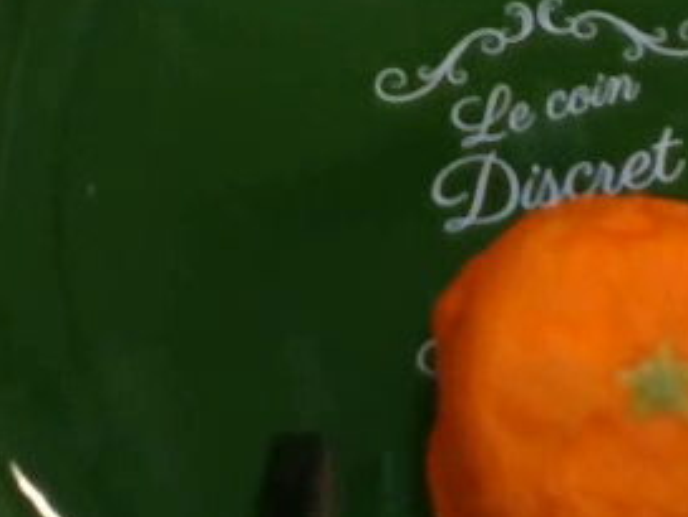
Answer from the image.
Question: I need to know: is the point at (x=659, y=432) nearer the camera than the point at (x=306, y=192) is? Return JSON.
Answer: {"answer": true}

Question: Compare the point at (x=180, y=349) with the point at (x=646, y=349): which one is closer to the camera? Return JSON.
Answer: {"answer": "point at (x=646, y=349)"}

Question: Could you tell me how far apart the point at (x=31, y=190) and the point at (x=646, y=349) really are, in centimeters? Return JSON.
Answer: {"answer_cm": 10.5}

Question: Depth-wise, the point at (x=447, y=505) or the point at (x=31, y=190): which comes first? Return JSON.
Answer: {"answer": "point at (x=447, y=505)"}

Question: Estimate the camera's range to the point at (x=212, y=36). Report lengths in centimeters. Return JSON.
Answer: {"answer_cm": 24.5}

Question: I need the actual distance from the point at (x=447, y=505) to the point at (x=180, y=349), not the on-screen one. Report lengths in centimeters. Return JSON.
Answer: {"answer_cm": 5.4}

